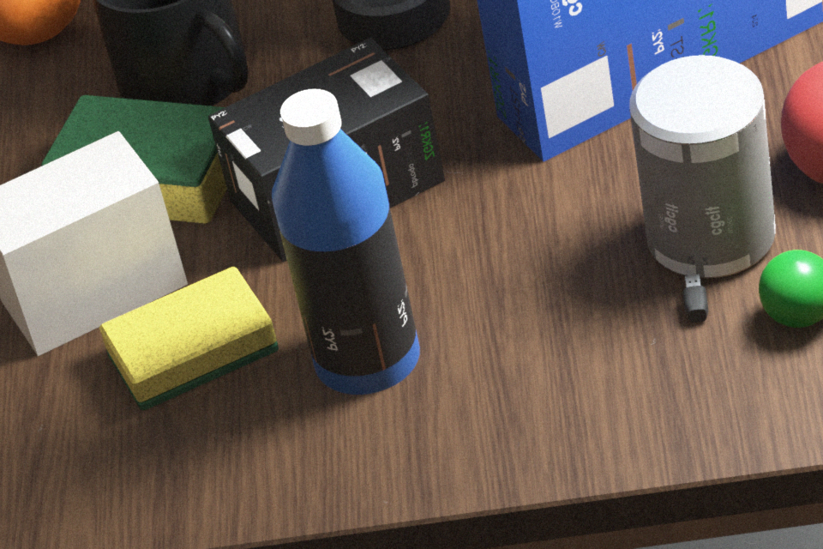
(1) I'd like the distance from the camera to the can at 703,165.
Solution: 1.54 meters
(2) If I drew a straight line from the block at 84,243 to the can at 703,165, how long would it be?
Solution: 0.36 meters
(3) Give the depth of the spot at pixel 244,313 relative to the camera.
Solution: 1.60 meters
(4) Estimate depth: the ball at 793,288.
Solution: 1.53 meters
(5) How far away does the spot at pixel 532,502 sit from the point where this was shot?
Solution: 1.50 meters
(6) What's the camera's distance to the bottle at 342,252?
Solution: 1.50 meters
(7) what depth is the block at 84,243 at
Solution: 1.61 meters
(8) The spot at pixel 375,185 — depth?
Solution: 1.50 meters
